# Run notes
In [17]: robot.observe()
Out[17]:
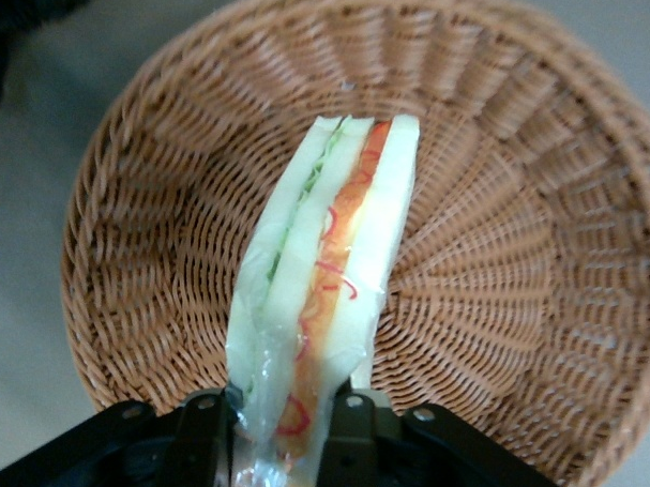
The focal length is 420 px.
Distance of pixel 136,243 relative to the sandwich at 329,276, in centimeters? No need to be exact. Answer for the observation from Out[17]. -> roughly 13 cm
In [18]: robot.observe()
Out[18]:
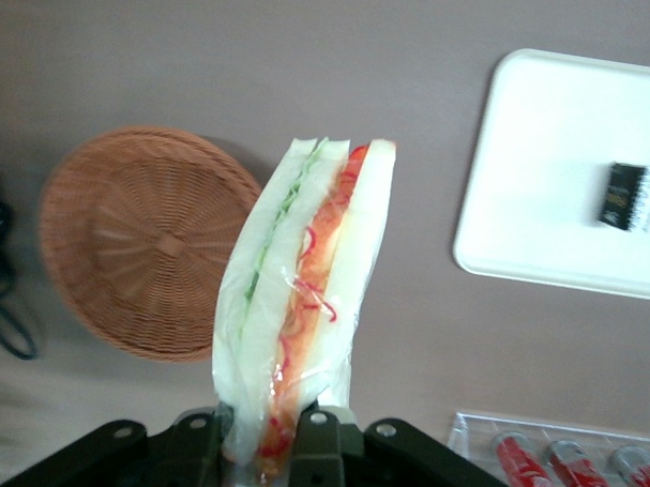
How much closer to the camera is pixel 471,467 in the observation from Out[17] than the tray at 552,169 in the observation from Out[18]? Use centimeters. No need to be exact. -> 41 cm
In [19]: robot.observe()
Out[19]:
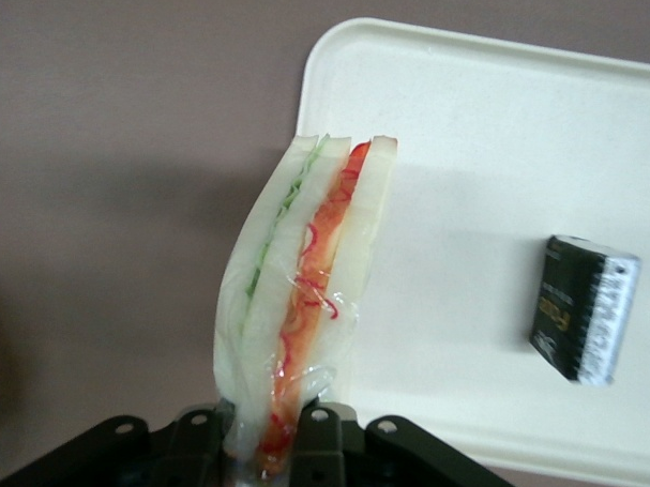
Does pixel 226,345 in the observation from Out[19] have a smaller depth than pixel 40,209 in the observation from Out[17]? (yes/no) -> yes
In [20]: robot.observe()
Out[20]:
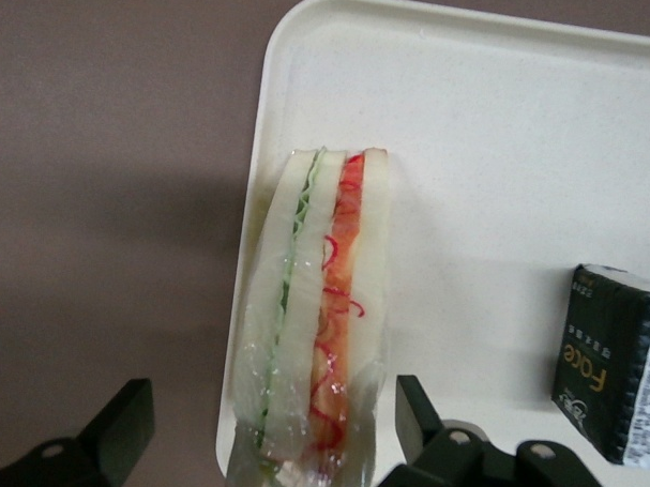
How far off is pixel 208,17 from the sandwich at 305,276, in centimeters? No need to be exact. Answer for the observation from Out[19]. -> roughly 20 cm
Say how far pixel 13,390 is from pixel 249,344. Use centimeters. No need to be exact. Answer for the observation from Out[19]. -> roughly 29 cm
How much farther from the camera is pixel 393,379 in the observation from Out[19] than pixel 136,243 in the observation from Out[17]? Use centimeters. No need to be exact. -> 6 cm
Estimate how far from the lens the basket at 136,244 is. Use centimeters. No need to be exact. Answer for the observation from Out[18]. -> roughly 54 cm
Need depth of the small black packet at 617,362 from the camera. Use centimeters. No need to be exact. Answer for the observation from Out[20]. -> roughly 16 cm
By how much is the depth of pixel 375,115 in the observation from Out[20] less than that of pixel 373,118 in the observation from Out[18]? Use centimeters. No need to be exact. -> 29 cm
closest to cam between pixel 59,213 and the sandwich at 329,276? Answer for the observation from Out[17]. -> the sandwich at 329,276
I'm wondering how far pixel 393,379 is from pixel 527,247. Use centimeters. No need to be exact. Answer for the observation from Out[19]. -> roughly 12 cm
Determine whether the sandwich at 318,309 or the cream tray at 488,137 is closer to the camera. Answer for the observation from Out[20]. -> the sandwich
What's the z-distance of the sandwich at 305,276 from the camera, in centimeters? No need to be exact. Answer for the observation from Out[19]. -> roughly 13 cm
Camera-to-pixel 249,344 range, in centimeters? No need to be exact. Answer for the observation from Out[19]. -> roughly 12 cm
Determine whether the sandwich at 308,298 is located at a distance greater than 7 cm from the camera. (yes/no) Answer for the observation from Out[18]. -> yes
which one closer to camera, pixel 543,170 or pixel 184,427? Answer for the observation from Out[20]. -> pixel 543,170
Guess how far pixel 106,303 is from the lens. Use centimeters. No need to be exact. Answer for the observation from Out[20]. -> roughly 23 cm
